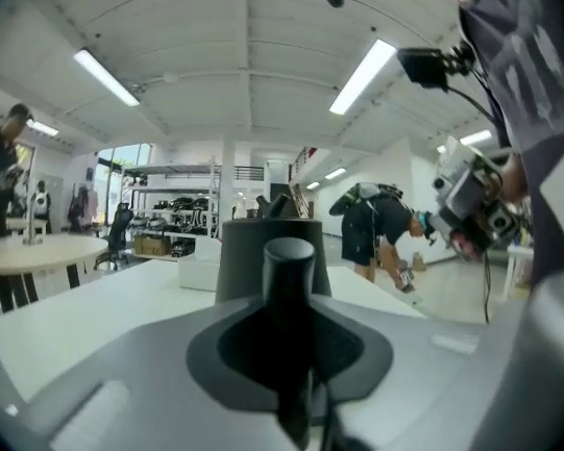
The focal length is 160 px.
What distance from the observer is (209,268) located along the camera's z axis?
1.212 feet

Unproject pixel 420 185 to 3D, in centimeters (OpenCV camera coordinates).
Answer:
(290.8, -79.5, 259.8)

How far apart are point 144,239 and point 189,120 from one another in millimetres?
2477

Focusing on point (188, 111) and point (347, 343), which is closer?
point (347, 343)

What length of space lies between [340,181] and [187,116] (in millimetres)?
5015

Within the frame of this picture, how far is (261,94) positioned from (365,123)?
6.219 feet

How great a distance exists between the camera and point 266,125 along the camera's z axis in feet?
9.60

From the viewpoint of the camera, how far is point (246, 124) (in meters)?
2.60

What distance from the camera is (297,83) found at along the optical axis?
5.760 ft

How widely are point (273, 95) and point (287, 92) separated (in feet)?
0.76

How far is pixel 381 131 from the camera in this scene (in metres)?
2.68

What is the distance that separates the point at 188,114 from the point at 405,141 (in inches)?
177.32

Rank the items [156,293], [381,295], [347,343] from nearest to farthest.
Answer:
1. [347,343]
2. [156,293]
3. [381,295]

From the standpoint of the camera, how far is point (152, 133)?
8.608 ft

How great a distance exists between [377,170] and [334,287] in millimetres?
4239

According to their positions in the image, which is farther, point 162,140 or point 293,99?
point 162,140

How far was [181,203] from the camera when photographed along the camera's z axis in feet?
8.00

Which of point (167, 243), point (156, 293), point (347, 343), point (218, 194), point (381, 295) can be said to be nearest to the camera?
point (347, 343)

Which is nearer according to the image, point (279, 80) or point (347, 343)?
point (347, 343)

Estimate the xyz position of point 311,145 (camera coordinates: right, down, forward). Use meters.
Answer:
(0.665, -1.821, 3.276)

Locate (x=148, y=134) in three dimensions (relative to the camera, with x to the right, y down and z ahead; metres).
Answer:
(-3.050, -2.022, 2.607)

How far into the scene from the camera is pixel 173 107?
2068 millimetres

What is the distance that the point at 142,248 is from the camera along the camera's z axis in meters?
2.31
